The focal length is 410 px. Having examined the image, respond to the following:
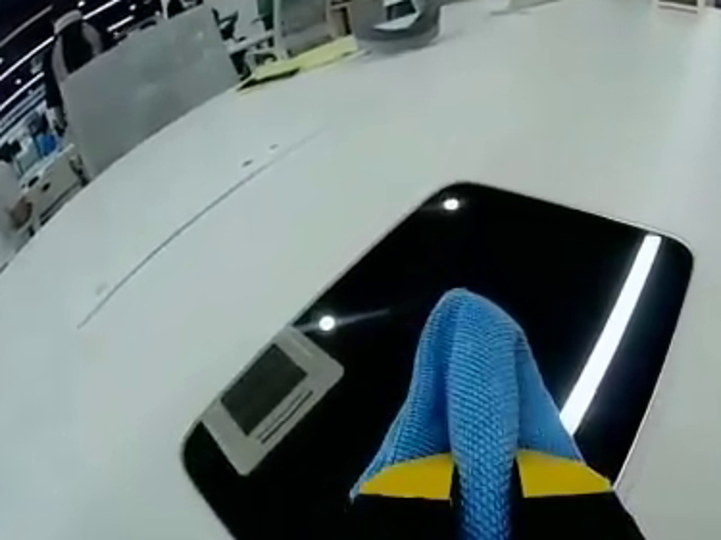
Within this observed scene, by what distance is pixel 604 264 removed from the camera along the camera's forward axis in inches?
6.52

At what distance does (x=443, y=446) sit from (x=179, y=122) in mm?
900

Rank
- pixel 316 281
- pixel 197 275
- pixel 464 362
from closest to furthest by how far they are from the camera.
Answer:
pixel 464 362, pixel 316 281, pixel 197 275

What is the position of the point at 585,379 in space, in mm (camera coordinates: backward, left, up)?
(-130, -82, -42)

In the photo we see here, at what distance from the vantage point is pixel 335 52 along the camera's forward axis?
82.1 centimetres

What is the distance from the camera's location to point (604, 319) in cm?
14.5

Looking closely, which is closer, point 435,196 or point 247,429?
point 247,429

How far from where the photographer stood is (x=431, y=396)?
4.78 inches

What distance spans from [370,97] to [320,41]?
8.060 ft

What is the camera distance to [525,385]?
119 millimetres

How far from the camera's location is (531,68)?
0.428 metres

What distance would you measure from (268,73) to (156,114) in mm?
330

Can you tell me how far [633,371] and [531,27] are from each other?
2.518ft

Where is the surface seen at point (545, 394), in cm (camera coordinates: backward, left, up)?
(-11.9, -5.9, -4.2)

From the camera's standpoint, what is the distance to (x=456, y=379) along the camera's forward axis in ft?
0.367

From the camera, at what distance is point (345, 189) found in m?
0.301

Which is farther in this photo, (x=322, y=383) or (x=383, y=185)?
(x=383, y=185)

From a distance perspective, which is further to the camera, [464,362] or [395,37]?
[395,37]

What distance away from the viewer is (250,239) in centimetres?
29.0

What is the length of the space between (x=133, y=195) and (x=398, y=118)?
387 mm

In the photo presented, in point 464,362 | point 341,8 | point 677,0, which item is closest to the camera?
point 464,362

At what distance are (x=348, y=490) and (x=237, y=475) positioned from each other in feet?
0.168

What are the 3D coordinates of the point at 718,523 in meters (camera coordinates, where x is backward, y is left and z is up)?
(-0.073, -0.108, -0.086)
